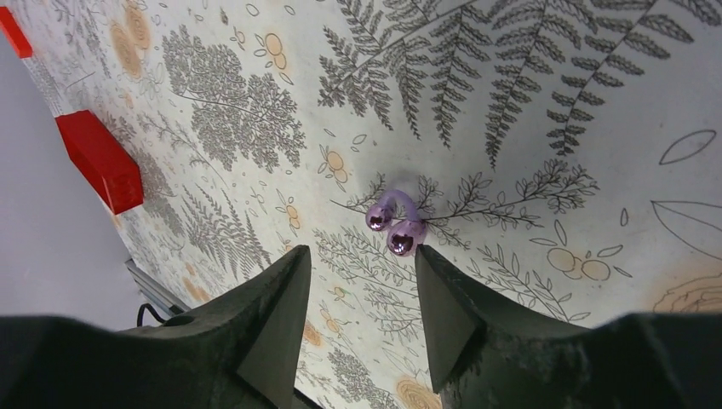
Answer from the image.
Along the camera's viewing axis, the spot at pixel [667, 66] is 0.09 m out.
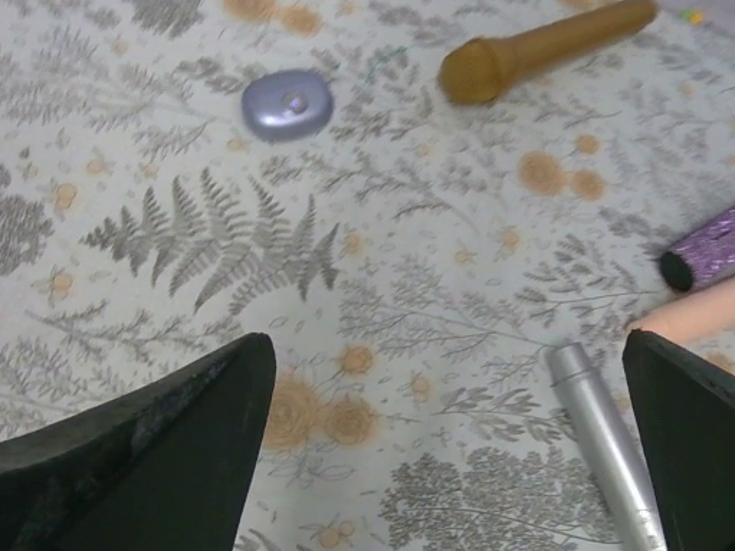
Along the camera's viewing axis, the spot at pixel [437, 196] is 0.46 m out.
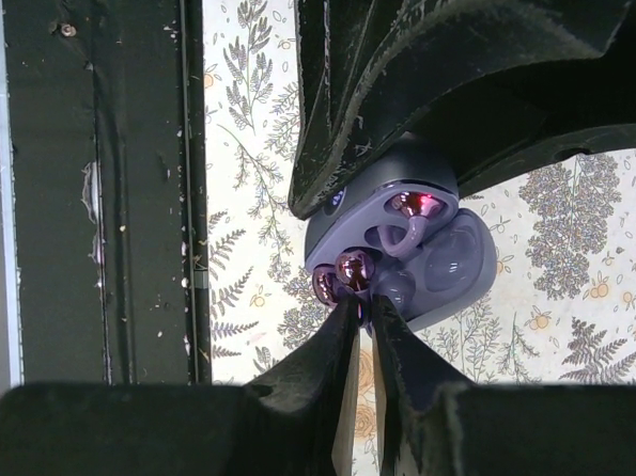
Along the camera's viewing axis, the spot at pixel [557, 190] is 0.37 m out.
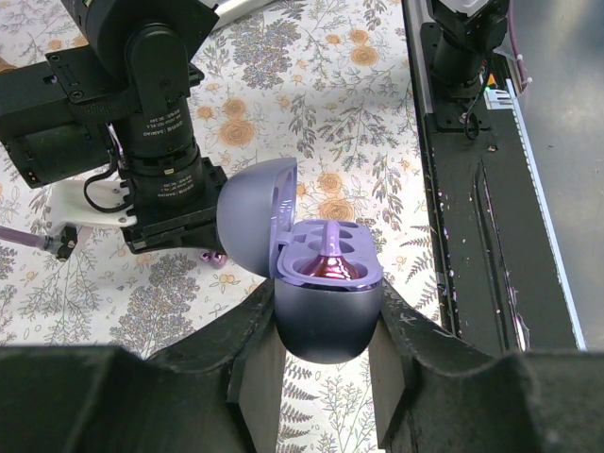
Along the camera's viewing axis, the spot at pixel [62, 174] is 0.28 m out.
